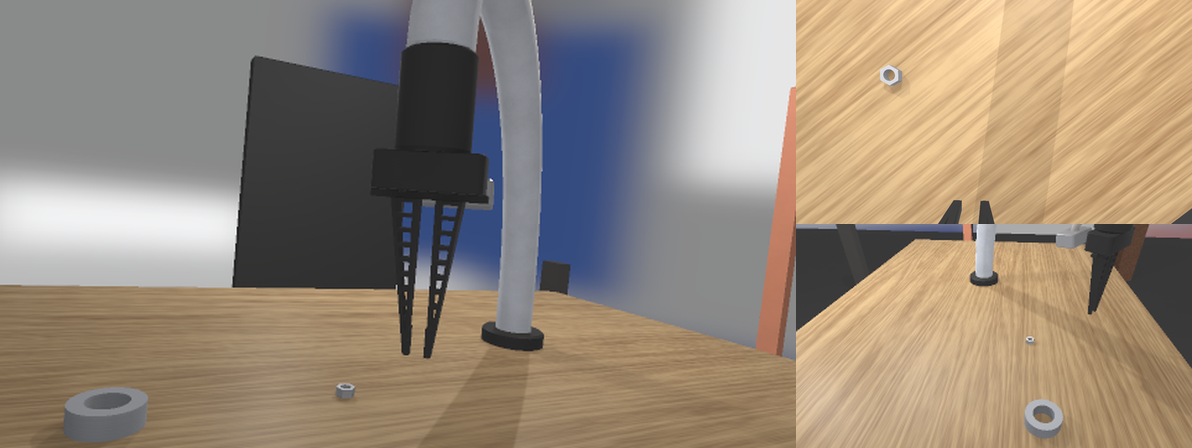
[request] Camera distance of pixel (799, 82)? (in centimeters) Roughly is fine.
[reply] About 18 cm from the camera.
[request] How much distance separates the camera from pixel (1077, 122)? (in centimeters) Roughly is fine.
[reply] Its depth is about 19 cm.
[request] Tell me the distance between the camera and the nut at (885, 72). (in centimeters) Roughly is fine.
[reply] The depth is 18 cm.
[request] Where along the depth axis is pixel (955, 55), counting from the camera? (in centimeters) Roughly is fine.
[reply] It's roughly 18 cm from the lens.
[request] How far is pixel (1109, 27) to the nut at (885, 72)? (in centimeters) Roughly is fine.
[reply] Around 22 cm, point to point.
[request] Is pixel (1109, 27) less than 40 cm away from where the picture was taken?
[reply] Yes
